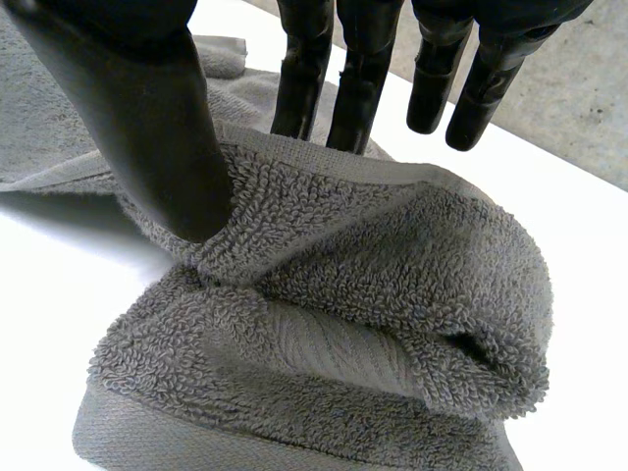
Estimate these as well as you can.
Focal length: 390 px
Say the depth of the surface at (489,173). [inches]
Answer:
17.6 inches
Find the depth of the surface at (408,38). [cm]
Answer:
66.8 centimetres
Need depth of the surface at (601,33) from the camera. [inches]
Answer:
20.1 inches
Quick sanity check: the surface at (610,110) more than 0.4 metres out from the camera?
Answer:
yes
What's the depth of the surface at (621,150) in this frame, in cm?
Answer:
53.6 centimetres
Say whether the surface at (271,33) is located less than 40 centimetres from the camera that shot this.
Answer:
no
